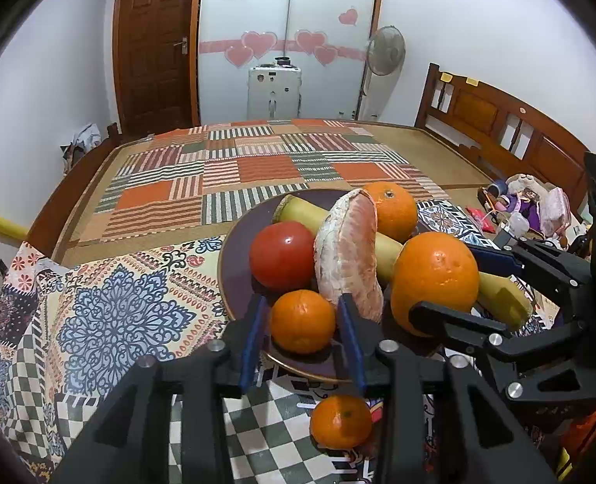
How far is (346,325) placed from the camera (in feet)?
0.303

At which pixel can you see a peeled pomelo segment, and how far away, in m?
(348, 254), 0.140 m

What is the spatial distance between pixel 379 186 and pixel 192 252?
0.179m

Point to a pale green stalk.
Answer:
(303,217)

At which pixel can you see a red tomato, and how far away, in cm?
(281,254), 14.8 cm

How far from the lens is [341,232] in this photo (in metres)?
0.145

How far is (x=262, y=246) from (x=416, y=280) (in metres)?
0.095

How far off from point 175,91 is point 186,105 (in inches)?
8.32

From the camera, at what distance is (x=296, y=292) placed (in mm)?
127

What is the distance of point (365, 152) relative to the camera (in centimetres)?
88.8

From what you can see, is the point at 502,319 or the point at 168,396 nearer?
the point at 168,396

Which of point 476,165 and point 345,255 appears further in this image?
point 476,165

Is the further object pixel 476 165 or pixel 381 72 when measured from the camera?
pixel 381 72

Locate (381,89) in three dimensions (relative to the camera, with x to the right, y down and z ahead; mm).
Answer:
(715, -1309, 1660)

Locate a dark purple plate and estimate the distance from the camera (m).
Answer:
[235,261], 0.175 m

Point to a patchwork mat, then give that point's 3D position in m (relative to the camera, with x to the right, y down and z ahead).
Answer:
(240, 171), at (-0.173, -0.212, 0.688)

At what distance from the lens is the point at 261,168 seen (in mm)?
708

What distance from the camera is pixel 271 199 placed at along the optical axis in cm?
23.1

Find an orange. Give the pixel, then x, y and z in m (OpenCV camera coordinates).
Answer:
(392, 208), at (0.077, -0.027, 0.183)

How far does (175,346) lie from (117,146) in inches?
47.84

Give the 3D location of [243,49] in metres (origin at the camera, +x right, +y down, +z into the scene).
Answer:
(-0.432, -1.480, 1.367)

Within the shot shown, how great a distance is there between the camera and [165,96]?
179.2 centimetres

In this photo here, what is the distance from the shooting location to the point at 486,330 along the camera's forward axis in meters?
0.077
